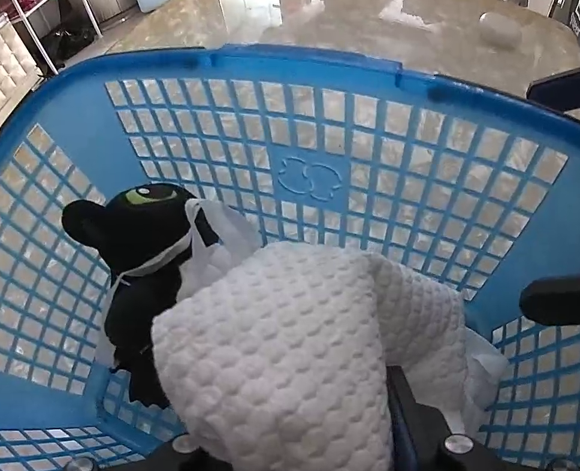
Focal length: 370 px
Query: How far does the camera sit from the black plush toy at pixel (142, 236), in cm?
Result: Around 15.8 centimeters
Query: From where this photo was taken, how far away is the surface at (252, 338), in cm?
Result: Around 8.6 centimeters
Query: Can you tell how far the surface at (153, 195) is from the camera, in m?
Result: Around 0.165 meters
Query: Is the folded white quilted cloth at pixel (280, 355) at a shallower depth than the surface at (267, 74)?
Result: Yes
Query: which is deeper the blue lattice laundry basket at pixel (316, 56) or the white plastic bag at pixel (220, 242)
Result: The white plastic bag
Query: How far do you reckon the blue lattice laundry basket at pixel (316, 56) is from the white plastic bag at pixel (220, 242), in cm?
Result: Around 9.0 centimeters
